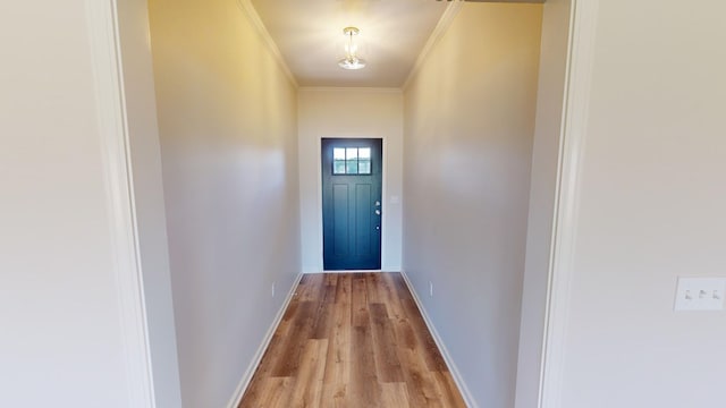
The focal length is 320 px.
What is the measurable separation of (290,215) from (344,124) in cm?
155

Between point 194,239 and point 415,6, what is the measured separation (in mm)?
2035

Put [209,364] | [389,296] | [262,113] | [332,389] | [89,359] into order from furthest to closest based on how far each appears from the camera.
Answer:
[389,296] → [262,113] → [332,389] → [209,364] → [89,359]

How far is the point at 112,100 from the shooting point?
0.75 m

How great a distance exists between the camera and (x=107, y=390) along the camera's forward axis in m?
0.85

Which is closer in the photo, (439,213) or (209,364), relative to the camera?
(209,364)

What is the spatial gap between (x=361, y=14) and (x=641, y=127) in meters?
2.03

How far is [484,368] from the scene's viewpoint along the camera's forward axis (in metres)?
1.81

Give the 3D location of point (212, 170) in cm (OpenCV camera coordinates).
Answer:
(-80, -18, 173)

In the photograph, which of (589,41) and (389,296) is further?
(389,296)

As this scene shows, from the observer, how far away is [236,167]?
210cm

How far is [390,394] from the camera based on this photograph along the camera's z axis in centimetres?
218

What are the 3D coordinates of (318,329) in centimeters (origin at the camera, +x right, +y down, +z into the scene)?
(-43, 120, 309)

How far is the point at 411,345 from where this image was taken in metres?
2.79

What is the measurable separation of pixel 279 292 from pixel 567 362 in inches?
110

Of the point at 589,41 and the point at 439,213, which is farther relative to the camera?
the point at 439,213

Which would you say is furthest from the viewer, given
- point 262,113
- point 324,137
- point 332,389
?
point 324,137

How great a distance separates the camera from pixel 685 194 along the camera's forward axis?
0.94 metres

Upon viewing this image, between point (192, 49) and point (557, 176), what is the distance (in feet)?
5.18

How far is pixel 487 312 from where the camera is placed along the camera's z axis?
1.76m

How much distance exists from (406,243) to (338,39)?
2.71m

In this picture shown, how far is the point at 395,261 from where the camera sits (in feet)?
16.0

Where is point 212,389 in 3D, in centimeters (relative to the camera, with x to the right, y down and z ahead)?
(-80, 98, 172)
